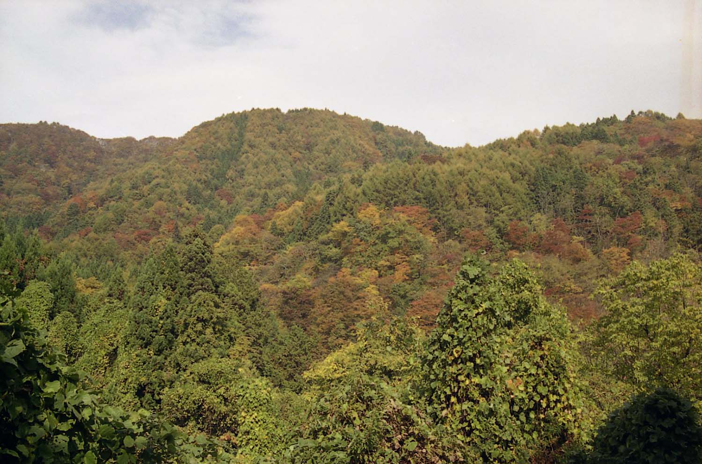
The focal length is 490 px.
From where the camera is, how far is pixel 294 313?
136ft

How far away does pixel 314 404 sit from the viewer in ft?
19.7

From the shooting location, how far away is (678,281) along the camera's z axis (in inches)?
592

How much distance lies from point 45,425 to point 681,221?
53.1 meters

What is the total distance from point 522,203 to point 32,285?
164ft

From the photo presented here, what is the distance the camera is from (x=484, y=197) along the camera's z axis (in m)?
59.0

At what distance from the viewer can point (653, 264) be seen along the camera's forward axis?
16.3 meters

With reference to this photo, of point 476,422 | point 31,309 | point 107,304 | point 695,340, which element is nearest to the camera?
point 476,422

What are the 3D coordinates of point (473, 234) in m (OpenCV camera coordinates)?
(12.47, 0.26, 49.84)

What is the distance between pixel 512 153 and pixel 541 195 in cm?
1301

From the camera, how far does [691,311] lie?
47.4 ft

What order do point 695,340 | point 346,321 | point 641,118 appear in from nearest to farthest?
1. point 695,340
2. point 346,321
3. point 641,118

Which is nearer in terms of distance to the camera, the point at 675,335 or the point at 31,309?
the point at 675,335

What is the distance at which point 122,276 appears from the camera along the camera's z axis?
39406mm

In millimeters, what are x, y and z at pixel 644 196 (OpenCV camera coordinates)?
(30051, -3621, 50125)

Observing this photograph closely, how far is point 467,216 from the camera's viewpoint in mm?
54812

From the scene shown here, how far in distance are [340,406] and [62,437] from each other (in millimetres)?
2922

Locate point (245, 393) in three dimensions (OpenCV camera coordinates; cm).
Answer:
(-372, 570, 1730)

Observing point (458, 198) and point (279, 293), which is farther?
point (458, 198)

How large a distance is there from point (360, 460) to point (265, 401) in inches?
514

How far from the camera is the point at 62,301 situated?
104ft

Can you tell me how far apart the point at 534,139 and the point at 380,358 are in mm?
66562

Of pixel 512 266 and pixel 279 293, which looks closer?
pixel 512 266
